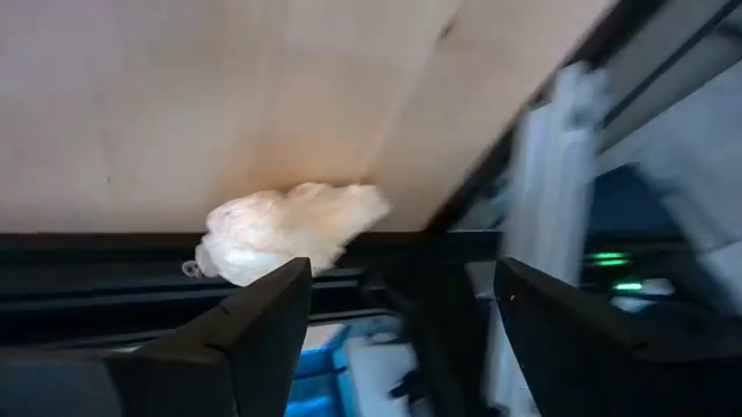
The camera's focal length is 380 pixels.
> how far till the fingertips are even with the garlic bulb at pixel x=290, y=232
3 centimetres.
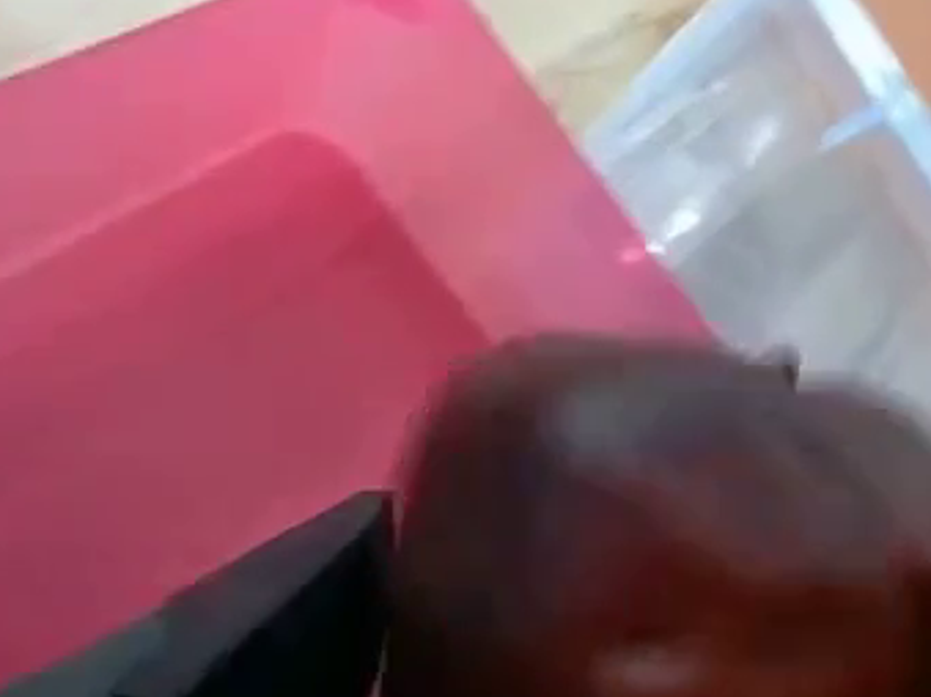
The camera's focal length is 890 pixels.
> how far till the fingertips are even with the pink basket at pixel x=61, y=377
10 centimetres.
